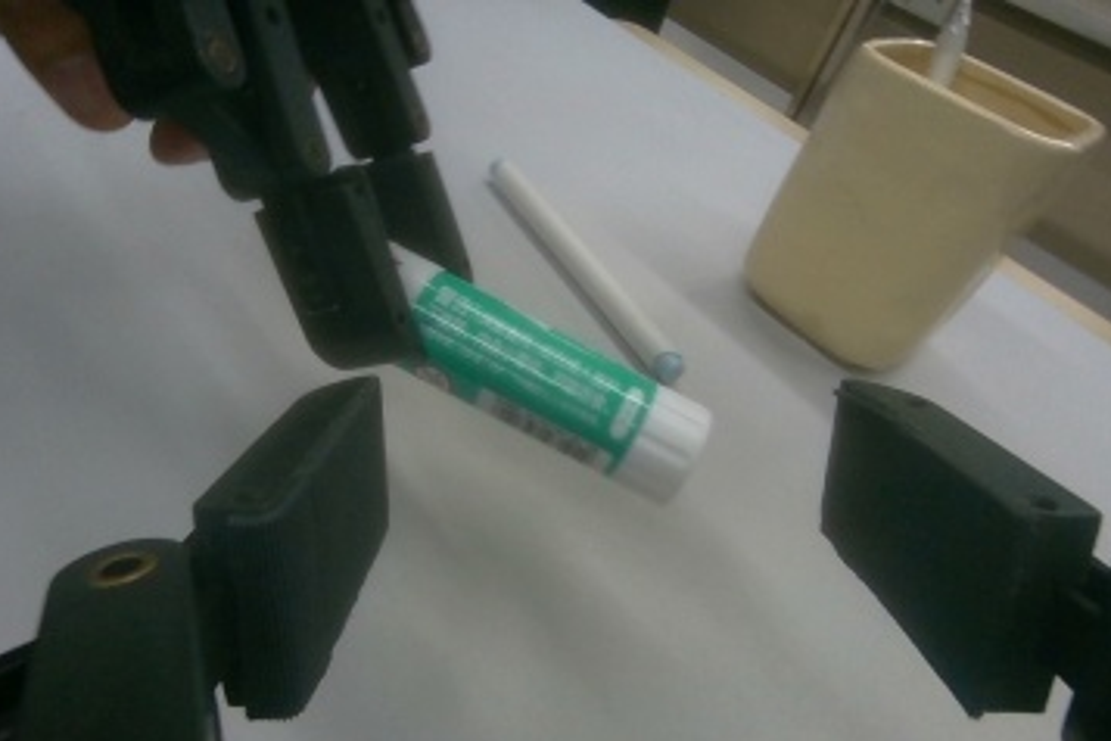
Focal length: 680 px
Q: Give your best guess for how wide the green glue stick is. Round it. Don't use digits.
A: Two centimetres
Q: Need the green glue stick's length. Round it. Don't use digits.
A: Seven centimetres
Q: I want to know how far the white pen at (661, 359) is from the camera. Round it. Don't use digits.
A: Twenty-five centimetres
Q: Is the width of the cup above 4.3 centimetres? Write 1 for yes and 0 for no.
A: 1
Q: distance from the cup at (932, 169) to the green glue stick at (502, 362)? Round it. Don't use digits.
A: Eighteen centimetres
